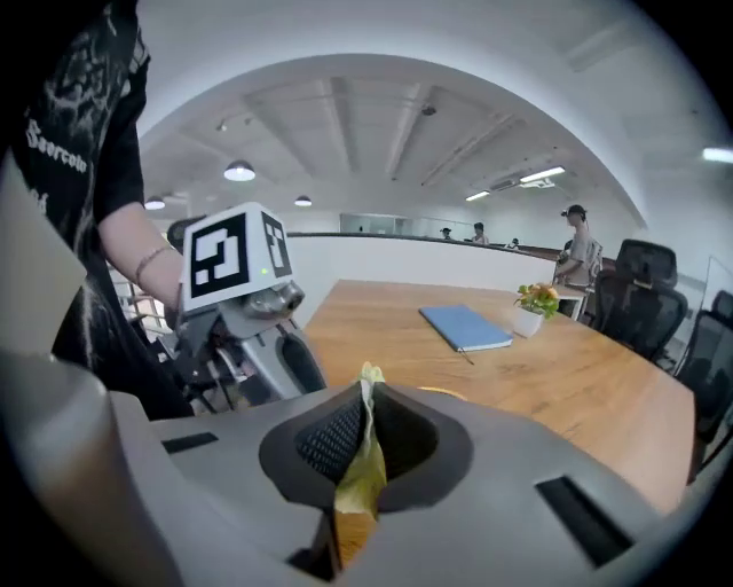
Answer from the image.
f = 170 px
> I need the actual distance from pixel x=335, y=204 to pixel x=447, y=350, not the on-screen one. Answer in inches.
212.6
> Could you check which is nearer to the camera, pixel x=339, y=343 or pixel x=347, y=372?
pixel x=347, y=372
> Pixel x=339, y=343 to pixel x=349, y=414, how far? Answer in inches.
9.9
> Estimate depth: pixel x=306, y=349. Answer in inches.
7.0
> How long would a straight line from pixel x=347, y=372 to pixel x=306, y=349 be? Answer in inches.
3.7
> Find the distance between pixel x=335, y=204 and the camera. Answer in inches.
186.9
